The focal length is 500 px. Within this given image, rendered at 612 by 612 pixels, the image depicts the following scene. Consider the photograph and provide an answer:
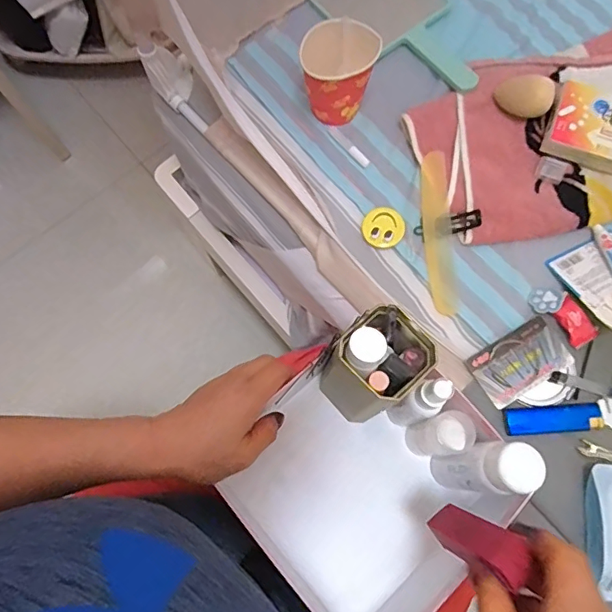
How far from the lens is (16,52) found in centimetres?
108.9

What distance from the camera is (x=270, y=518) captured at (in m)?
0.464

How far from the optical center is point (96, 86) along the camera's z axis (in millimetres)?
1135

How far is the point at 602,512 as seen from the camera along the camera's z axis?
16.25 inches

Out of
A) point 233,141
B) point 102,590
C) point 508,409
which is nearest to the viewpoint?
point 102,590

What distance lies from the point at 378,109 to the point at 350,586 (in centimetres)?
47.9

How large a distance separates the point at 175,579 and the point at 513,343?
1.166 feet

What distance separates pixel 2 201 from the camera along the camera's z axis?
1.062 metres

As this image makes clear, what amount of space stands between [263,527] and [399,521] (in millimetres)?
127

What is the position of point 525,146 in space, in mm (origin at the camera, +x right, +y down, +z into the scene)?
(224, -164, 508)

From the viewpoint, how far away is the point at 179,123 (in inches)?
22.78

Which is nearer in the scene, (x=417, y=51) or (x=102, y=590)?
(x=102, y=590)

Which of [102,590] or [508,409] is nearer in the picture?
[102,590]

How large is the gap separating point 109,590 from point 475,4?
2.131ft

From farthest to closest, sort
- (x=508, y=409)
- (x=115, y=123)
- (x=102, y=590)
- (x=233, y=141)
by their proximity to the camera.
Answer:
(x=115, y=123)
(x=233, y=141)
(x=508, y=409)
(x=102, y=590)

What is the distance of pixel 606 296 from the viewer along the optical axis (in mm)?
463

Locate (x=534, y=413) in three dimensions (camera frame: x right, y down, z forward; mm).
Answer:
(209, 99, 456)

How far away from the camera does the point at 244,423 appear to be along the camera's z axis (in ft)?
1.243

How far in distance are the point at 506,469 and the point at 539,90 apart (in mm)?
369

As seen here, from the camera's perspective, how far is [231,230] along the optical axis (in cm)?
67.6

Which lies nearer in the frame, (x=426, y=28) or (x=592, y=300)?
(x=592, y=300)

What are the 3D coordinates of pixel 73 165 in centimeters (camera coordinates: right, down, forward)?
(-50.9, -30.8, 109.3)

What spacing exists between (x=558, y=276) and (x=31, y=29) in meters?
1.101
